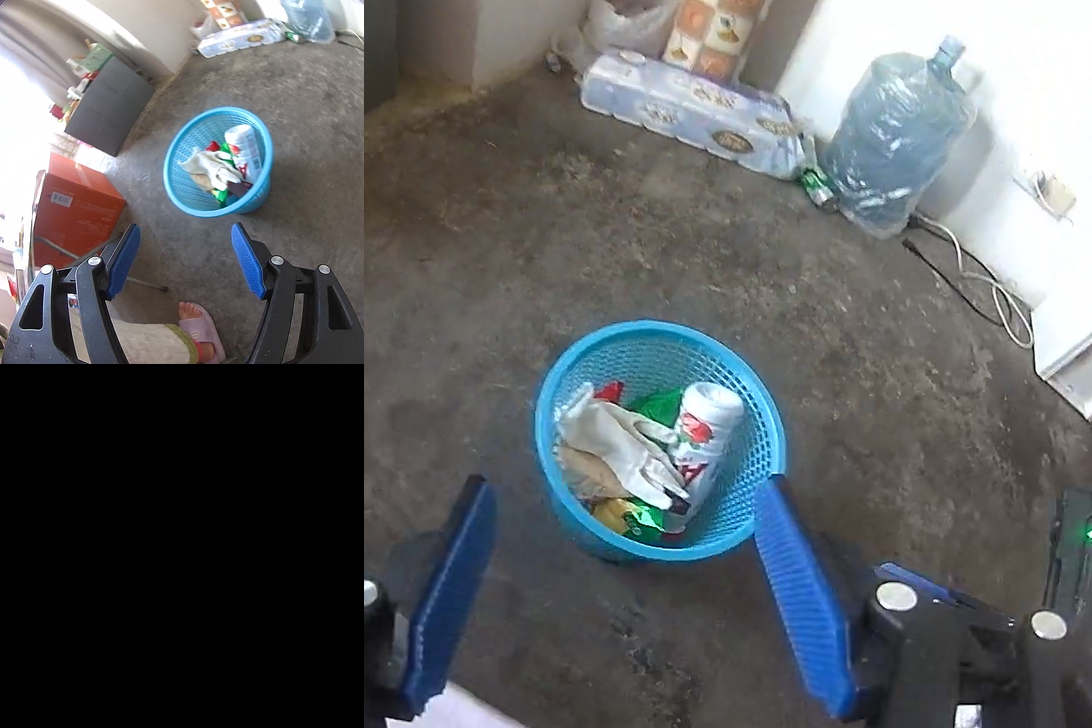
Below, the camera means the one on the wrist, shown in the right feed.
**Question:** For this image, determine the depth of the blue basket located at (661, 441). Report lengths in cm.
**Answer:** 58.3cm.

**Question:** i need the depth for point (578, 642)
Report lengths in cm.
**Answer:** 57.0cm.

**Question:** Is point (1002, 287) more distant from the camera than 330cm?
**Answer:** Nope.

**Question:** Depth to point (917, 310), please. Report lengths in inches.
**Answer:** 45.8in.

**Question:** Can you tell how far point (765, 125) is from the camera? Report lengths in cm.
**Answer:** 114.1cm.

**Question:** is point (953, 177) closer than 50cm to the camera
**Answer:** Nope.

